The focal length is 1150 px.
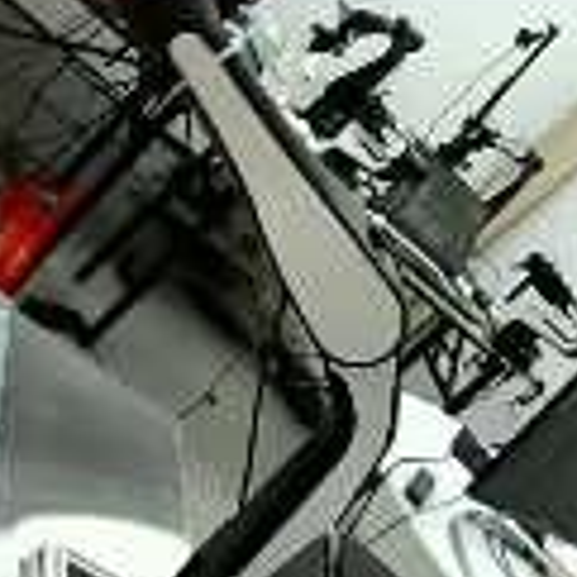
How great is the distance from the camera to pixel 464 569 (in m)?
1.731

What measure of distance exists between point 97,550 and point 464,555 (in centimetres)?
90.7

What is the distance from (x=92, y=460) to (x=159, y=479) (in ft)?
0.321

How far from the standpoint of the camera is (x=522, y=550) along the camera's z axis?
2027mm

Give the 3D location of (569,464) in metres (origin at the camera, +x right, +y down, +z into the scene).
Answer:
(0.434, 0.271, 1.738)

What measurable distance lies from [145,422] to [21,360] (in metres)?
0.173

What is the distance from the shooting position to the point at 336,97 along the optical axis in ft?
9.990

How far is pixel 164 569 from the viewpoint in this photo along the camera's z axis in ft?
3.526

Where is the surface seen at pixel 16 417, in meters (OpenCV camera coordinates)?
(-0.255, 0.121, 1.078)

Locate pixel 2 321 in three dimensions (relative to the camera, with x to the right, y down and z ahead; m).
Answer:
(-0.287, 0.034, 1.164)

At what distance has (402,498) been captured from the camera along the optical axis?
176.2 centimetres

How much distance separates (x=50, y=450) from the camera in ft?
3.539

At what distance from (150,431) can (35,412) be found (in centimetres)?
18.7

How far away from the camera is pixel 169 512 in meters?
1.162

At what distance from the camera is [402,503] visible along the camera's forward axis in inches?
68.94

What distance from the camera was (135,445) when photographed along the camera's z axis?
3.994 feet
